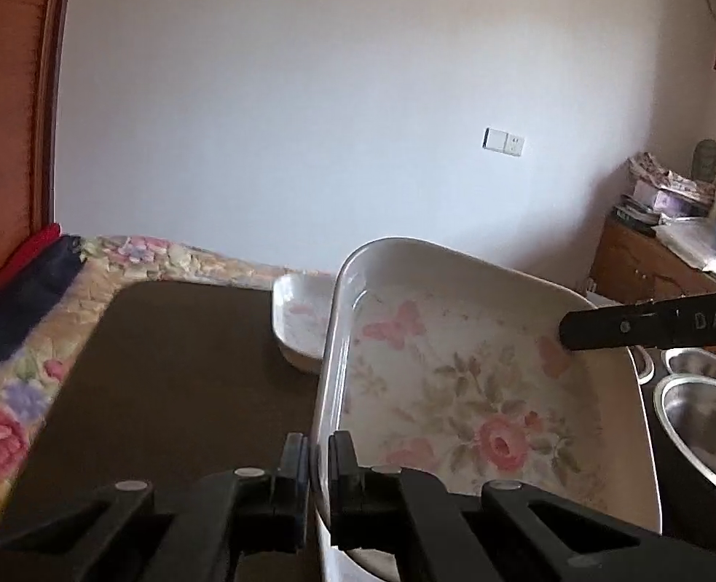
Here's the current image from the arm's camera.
> What's the distance from my viewpoint to point column 426, row 269?
229 mm.
> What's the distance from my viewpoint to point column 685, row 25?
1818 mm.
> What's the distance from my viewpoint to point column 85, row 31?
1704 mm.
> What's the distance from my viewpoint to point column 282, row 406?
344 mm.
> What's the distance from my viewpoint to point column 564, row 371?
228 mm.
> What's the distance from my viewpoint to point column 32, row 207?
1036 mm.
> What is the depth value of point column 320, row 66?
1859 mm.
> Using depth, how far is point column 32, row 207 from point column 426, row 269?
1114 mm.
